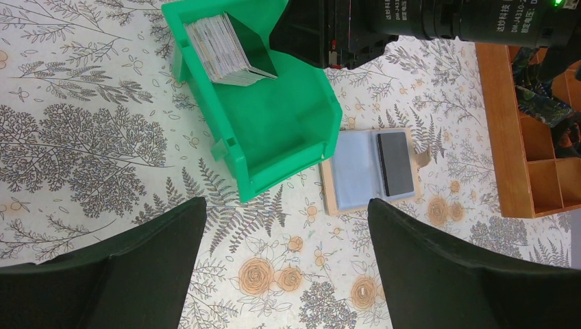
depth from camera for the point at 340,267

36.3 centimeters

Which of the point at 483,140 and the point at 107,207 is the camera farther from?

The point at 483,140

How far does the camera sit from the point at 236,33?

27.4 centimeters

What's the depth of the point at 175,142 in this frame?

30.1 centimeters

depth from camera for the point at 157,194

28.9 centimeters

